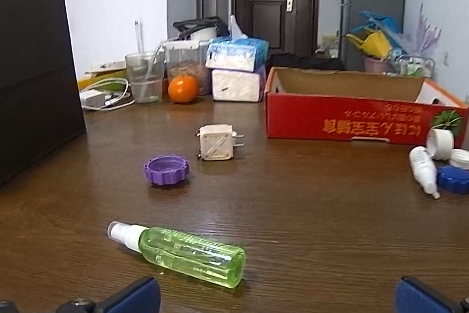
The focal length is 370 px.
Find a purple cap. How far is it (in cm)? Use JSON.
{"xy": [166, 169], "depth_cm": 45.2}
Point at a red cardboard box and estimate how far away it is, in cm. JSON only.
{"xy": [309, 105], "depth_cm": 54.2}
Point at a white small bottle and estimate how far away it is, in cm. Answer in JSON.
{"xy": [424, 169], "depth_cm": 43.3}
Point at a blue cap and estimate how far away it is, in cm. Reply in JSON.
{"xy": [457, 181], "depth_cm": 42.5}
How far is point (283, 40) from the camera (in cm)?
478.6
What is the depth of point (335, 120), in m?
0.553
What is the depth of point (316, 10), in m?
4.542
